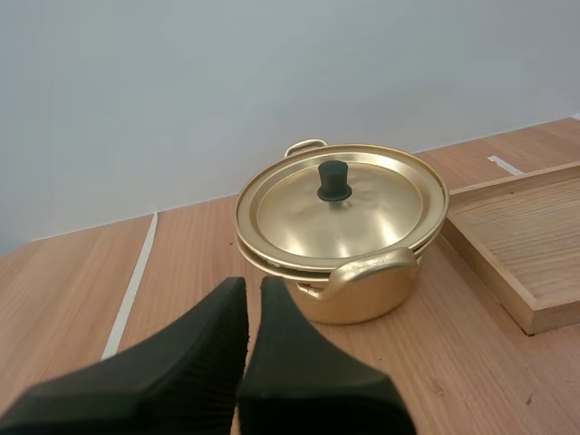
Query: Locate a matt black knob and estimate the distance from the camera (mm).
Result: (334, 179), 272 millimetres
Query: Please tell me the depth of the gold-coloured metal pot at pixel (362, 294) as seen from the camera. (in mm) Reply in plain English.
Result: From where the picture was taken, the gold-coloured metal pot at pixel (362, 294) is about 234 millimetres away.
